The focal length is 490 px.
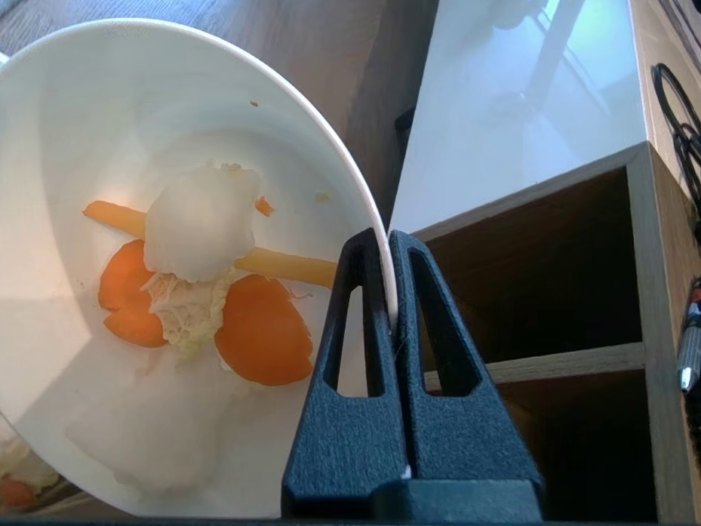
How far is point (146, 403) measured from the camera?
0.151 metres

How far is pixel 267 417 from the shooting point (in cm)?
15.1

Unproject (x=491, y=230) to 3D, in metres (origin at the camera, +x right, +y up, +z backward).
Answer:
(0.152, 0.035, -0.524)

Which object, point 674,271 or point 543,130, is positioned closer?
point 674,271

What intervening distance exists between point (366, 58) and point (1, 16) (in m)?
0.618

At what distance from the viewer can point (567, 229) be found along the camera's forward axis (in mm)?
488

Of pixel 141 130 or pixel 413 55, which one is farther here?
pixel 413 55

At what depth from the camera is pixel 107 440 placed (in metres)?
0.142

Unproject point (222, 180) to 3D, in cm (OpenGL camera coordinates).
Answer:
(-3.7, 2.4, -14.0)

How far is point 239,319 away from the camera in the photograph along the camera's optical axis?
0.152 meters

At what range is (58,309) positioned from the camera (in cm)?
14.9

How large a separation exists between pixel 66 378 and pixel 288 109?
105mm

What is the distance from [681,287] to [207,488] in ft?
1.122

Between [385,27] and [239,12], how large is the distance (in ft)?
1.300

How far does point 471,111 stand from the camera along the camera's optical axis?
66.9 centimetres

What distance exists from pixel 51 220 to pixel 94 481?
0.077 m

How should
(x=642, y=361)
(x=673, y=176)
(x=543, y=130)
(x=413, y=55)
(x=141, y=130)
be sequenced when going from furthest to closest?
1. (x=413, y=55)
2. (x=543, y=130)
3. (x=673, y=176)
4. (x=642, y=361)
5. (x=141, y=130)

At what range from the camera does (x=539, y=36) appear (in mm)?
640

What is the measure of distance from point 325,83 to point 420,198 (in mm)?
329

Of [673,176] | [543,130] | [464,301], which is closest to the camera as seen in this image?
[673,176]

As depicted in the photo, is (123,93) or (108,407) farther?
(108,407)

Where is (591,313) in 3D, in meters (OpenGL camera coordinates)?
(0.282, -0.059, -0.568)

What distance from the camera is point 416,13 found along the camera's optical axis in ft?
3.751
